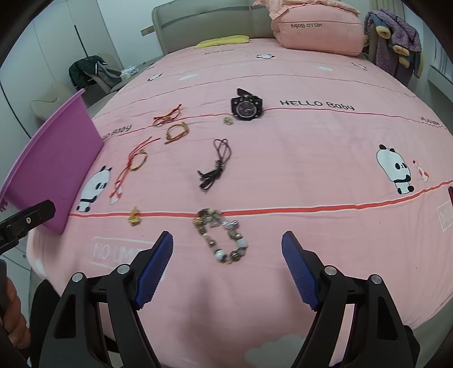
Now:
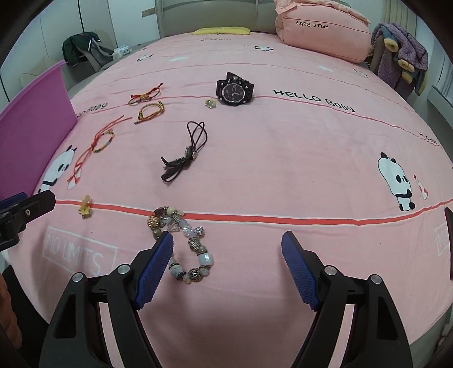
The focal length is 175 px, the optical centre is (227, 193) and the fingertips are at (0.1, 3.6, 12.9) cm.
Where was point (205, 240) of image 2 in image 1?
[240, 229]
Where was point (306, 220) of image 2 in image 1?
[315, 208]
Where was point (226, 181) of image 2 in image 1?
[251, 184]
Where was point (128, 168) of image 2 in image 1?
[168, 182]
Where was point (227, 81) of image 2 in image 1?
[239, 99]
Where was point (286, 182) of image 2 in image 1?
[298, 180]
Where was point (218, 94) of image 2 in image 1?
[233, 111]
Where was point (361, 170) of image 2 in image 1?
[361, 163]
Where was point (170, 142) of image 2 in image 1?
[201, 158]
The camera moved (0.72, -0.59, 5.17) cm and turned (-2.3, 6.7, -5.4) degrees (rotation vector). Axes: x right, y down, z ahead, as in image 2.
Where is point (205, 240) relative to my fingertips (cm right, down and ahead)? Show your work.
Match in image 1: (240, 229)
Lens distortion: small
With the camera's turn undone = (240, 229) rotated by (2.3, -6.7, 5.4) degrees = (216, 222)
Disparity in y = 222 − 240 = -18 px
Pixels from centre = 222 − 193 = 29 px
Depth = (focal length × move down − pixels from centre × move ahead) ÷ disparity = (175 × (-0.59) − 29 × 5.17) ÷ (-18) = (-103.25 − 149.93) ÷ (-18) = -253.18 ÷ (-18) = 14.1 cm
Right of the camera ≈ -1.9 cm
Down from the camera ≈ 4.0 cm
Offset = (right, down, depth) − fingertips = (-1.9, 4.0, 14.1) − (0.1, 3.6, 12.9) = (-2.0, 0.4, 1.2) cm
Between the fingers? maybe
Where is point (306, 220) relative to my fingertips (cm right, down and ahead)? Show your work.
Match in image 1: (315, 208)
Lens distortion: too large to triangulate
Depth by eye ≈ 14.9 cm
Right of the camera ≈ 7.3 cm
Down from the camera ≈ 2.5 cm
Offset = (right, down, depth) − fingertips = (7.3, 2.5, 14.9) − (0.1, 3.6, 12.9) = (7.2, -1.1, 2.0) cm
Between the fingers? no
